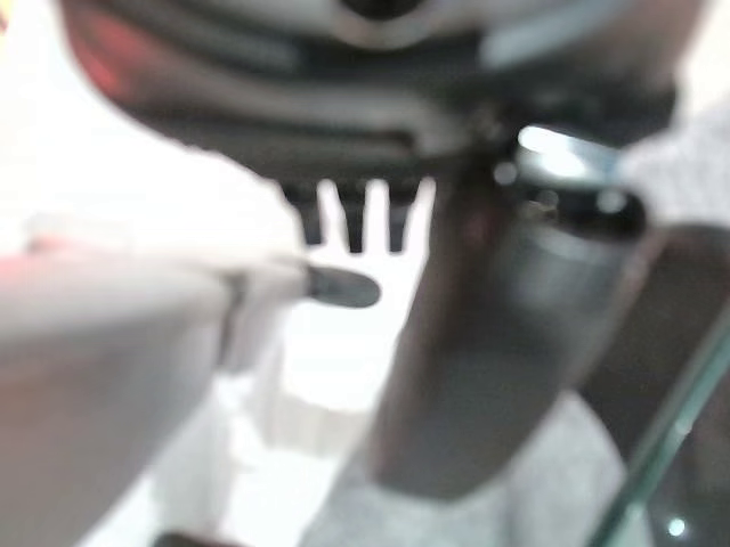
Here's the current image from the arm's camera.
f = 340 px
the surface at [57, 497] range from camera (centimeters) = 8.2
the surface at [402, 235] range from camera (centimeters) = 18.3
the surface at [35, 318] range from camera (centimeters) = 8.0
the surface at [554, 29] range from camera (centimeters) = 4.0
the surface at [382, 402] range from camera (centimeters) = 8.9
the surface at [485, 212] range from camera (centimeters) = 5.3
